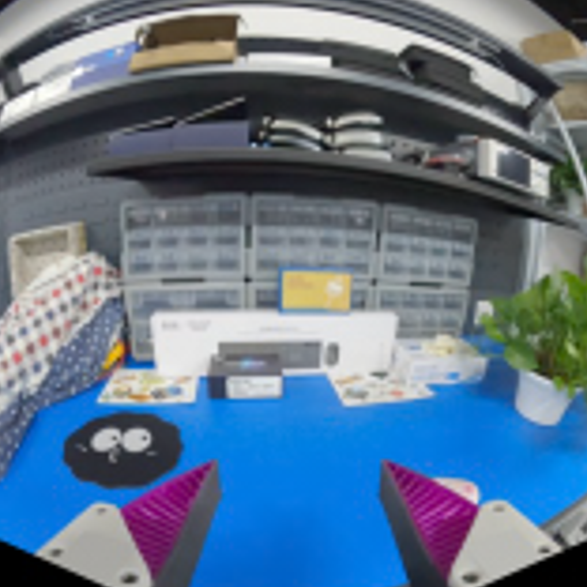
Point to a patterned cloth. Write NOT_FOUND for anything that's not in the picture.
(16, 351)

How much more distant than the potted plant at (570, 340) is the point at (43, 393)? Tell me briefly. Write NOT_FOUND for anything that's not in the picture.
It's 8.6 centimeters deeper.

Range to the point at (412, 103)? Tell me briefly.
The camera is 68.8 centimeters from the point at (412, 103).

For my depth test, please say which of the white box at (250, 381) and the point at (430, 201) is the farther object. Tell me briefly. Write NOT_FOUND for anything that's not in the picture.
The point at (430, 201) is deeper.

